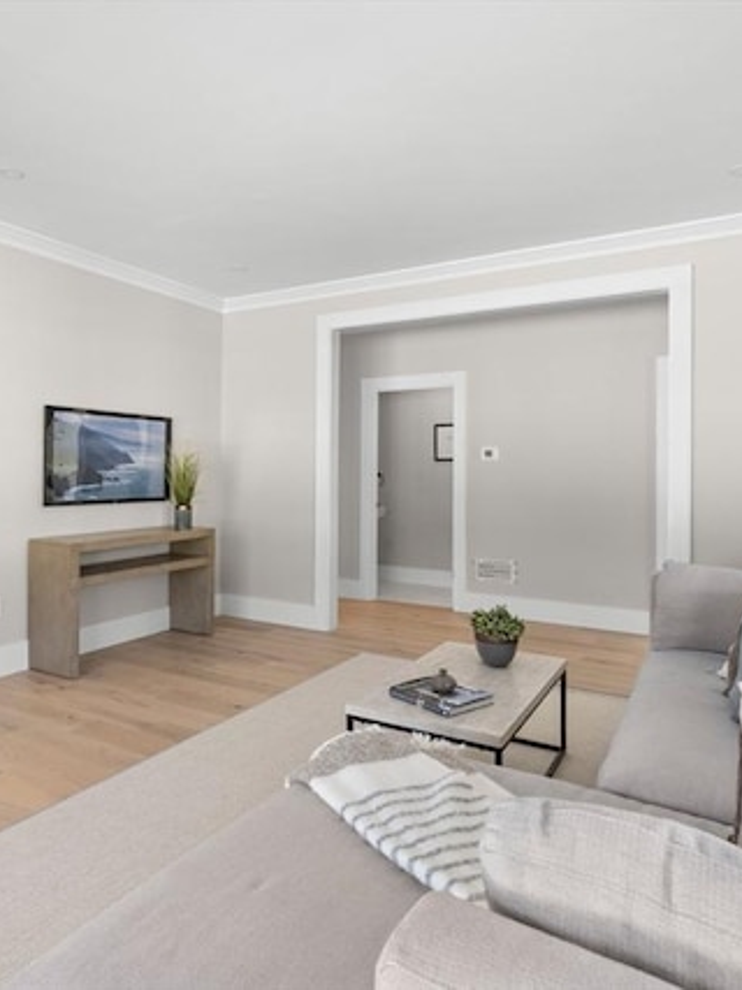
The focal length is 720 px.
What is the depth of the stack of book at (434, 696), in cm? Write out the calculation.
Edges: (393, 684), (484, 708)
Actual span ≈ 31.1 cm
Span in pixels = sqrt((484 - 393)^2 + (708 - 684)^2) = 94 px
Depth = focal length * actual span / span in pixels = 720 * 31.1 / 94 = 238.2 cm
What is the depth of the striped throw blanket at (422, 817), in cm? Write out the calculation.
Edges: (308, 783), (480, 844)
Actual span ≈ 34.8 cm
Span in pixels = sqrt((480 - 308)^2 + (844 - 783)^2) = 182 px
Depth = focal length * actual span / span in pixels = 720 * 34.8 / 182 = 137.7 cm
